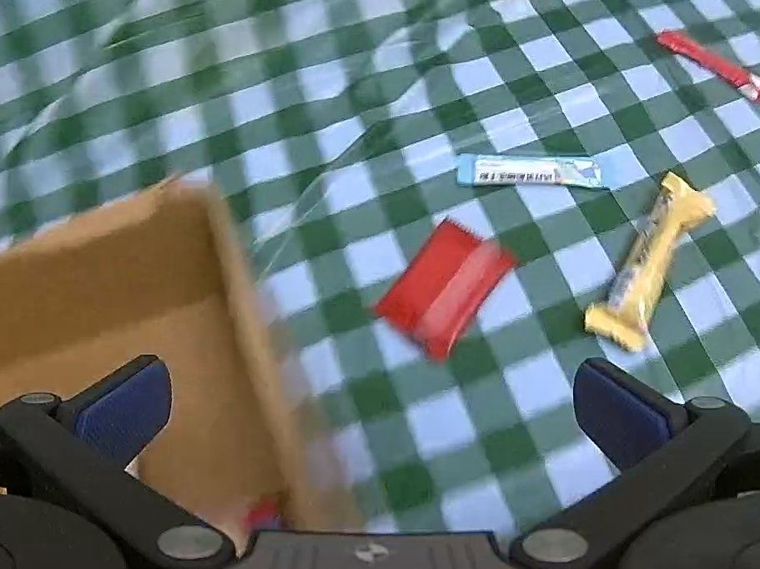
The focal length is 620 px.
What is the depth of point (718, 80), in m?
0.422
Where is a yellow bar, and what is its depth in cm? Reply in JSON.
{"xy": [649, 272], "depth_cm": 33.4}
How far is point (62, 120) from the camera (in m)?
0.431
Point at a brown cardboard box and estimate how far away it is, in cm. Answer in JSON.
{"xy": [78, 314], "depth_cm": 32.8}
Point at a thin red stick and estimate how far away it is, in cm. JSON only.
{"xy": [713, 66], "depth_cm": 42.5}
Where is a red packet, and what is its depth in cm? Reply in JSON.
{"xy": [446, 286], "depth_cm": 36.6}
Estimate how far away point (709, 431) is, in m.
0.082
